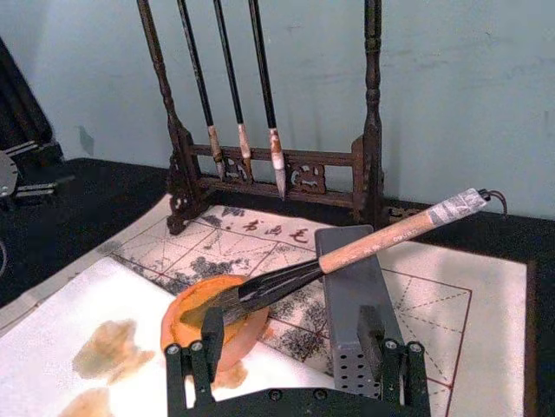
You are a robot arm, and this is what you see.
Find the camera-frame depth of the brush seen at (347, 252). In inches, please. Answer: 9.4 inches.
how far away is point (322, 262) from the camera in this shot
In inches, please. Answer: 9.8 inches.
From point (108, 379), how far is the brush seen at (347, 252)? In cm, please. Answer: 22.2 centimeters.
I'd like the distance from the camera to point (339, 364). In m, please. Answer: 0.205 meters.
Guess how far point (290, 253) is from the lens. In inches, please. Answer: 15.2 inches.
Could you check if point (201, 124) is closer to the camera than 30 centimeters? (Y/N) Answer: N.
